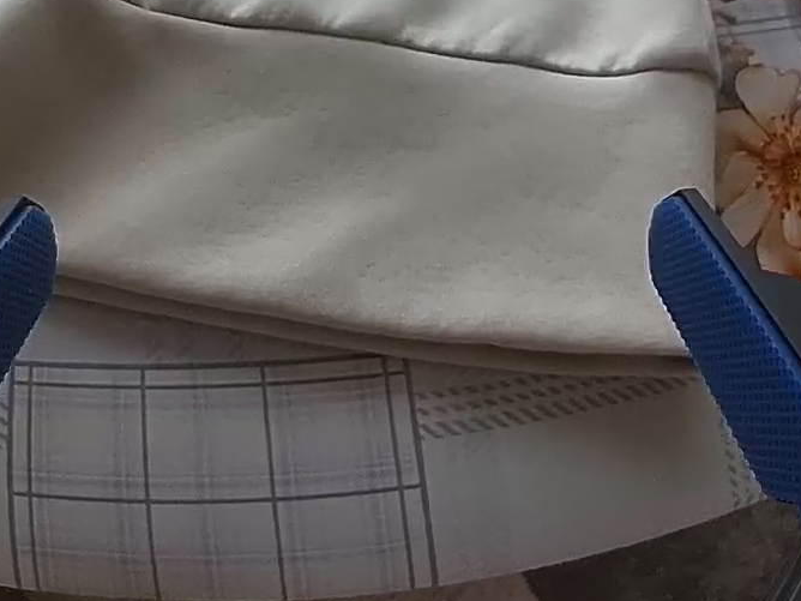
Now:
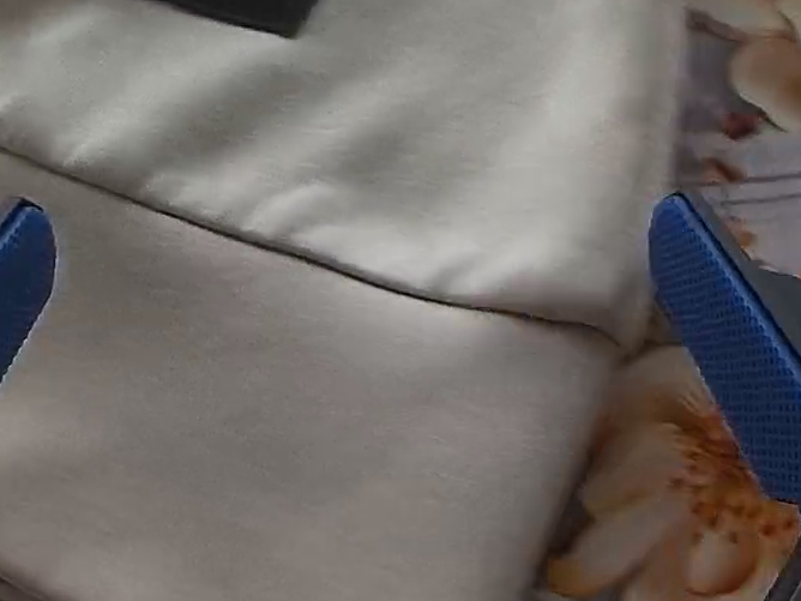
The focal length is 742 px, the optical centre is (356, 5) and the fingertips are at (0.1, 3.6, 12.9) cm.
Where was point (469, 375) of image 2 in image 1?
[646, 102]
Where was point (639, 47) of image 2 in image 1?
out of view
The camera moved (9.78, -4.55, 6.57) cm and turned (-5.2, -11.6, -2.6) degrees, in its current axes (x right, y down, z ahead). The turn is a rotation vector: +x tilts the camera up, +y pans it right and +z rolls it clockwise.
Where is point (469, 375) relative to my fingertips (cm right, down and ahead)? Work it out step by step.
Same point in image 1: (646, 102)
Lens distortion: large, but it mostly cancels out here
Without the rotation = (646, 102) rotated by (5.2, 11.6, 2.6) degrees = (829, 59)
Disparity in x = 829 - 469 = 360 px
Pixels from centre = 829 - 356 = 473 px
Depth = (focal length × move right - pixels from centre × move ahead) / disparity = (742 × 9.78 - 473 × 6.57) / 360 = (7256.76 - 3107.61) / 360 = 4149.15 / 360 = 11.5 cm
Right of the camera ≈ 1.9 cm
Down from the camera ≈ 6.4 cm
Offset = (right, down, depth) - fingertips = (1.9, 6.4, 11.5) - (0.1, 3.6, 12.9) = (1.8, 2.8, -1.4) cm
If I closed now, would that point be between the fingertips? no
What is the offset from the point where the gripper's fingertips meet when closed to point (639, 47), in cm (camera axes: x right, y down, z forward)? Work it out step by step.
Same point in image 1: out of view, so can't triangulate
Depth by eye ≈ 14.0 cm
Right of the camera ≈ 5.6 cm
Down from the camera ≈ 0.8 cm
Offset = (right, down, depth) - fingertips = (5.6, 0.8, 14.0) - (0.1, 3.6, 12.9) = (5.5, -2.8, 1.1) cm
If I closed now, would that point be between the fingertips? no
